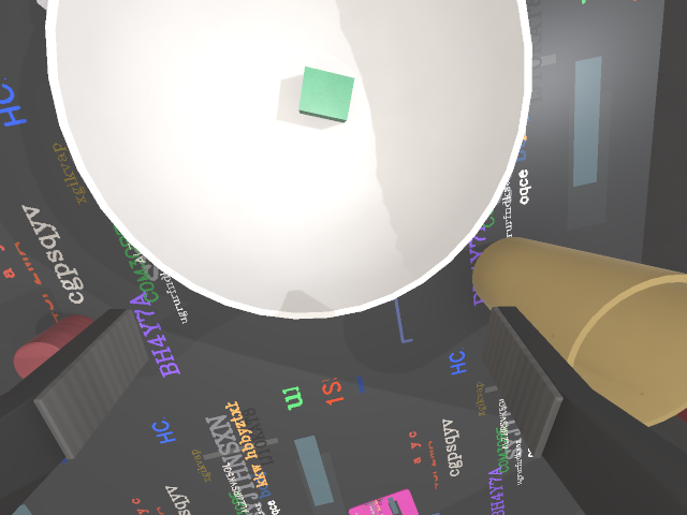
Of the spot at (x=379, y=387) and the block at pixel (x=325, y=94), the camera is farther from the spot at (x=379, y=387).
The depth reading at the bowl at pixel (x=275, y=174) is 18.9 cm.
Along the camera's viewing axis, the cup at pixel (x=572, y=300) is 13.5 cm out.
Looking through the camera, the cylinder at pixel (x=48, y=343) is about 17.7 cm away.
